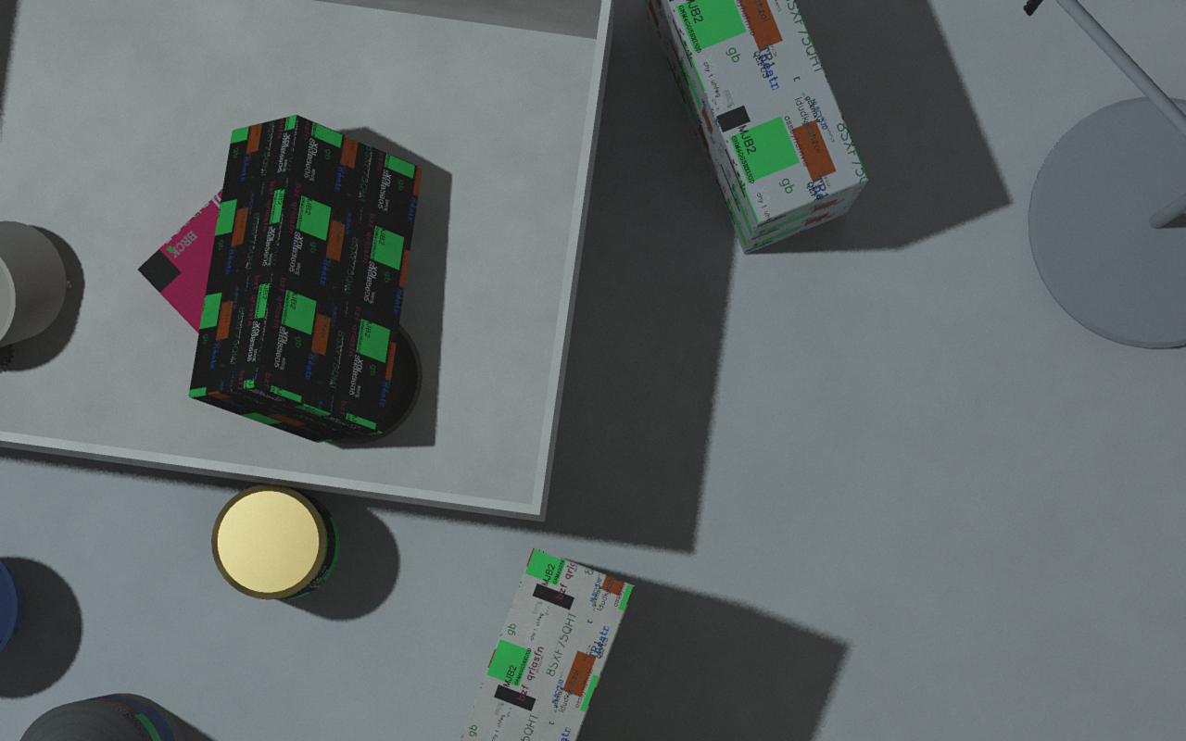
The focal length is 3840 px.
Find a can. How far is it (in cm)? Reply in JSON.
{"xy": [274, 543], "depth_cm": 220.0}
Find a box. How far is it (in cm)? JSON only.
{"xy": [306, 281], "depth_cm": 221.0}
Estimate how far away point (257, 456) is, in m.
2.322
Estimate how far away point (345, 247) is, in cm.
223.4
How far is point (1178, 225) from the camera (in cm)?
231.9
